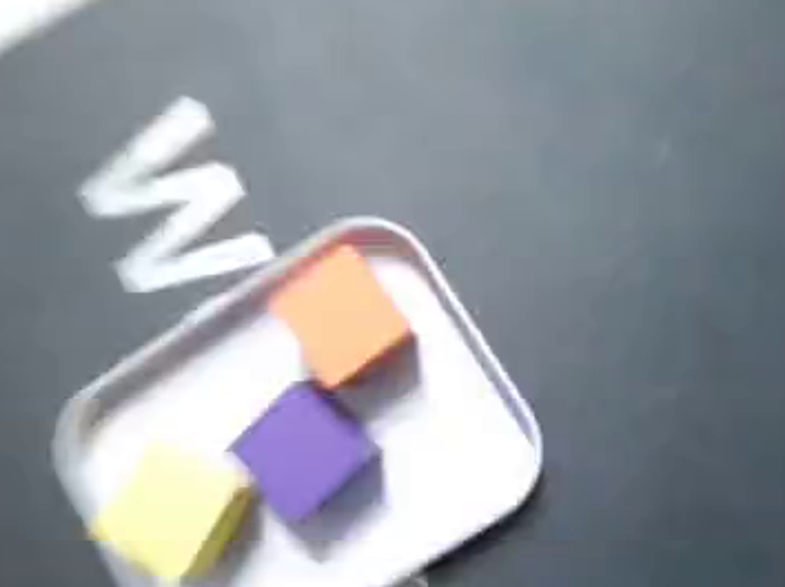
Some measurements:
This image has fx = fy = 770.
Question: If this image were projected onto a thin screen and watched from behind the screen, would the orange block near [344, 322] appear to the left or right of the yellow block near [176, 515]?
Answer: left

Question: In a horizontally mirrored copy of this shot, the yellow block near [176, 515] sits on which side of the orange block near [344, 322], right or left?
Answer: right

Question: If the photo is trimmed a little at a time from the top, which of the orange block near [344, 322] or the yellow block near [176, 515] gets cut off first?
Answer: the orange block

Question: Cutting away the image from the bottom up, is the orange block near [344, 322] gone before the yellow block near [176, 515]?
Answer: no

